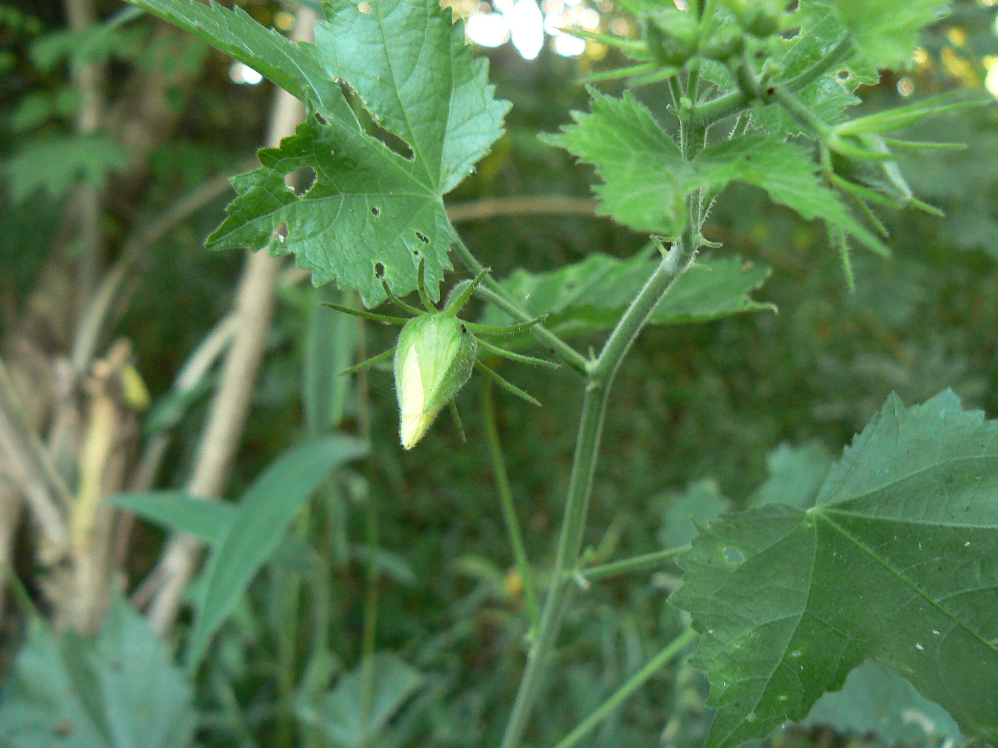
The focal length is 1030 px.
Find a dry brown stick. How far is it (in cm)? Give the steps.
Pixel: (233, 380)
Edge pixels: (163, 629), (312, 11)
Size in pixels = √((312 − 163)² + (629 − 11)²) = 636 px
Real size ≈ 35.1 cm
Depth = focal length × real size / size in pixels = 1030 × 35.1 / 636 = 56.8 cm
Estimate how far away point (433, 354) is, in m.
0.245
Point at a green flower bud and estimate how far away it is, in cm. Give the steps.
Pixel: (430, 370)
Edge pixels: (404, 447), (448, 314)
Size in pixels = √((448 − 404)² + (447 − 314)²) = 140 px
Real size ≈ 3.4 cm
Depth = focal length × real size / size in pixels = 1030 × 3.4 / 140 = 25.0 cm
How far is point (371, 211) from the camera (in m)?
0.261
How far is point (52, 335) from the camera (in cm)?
70.7
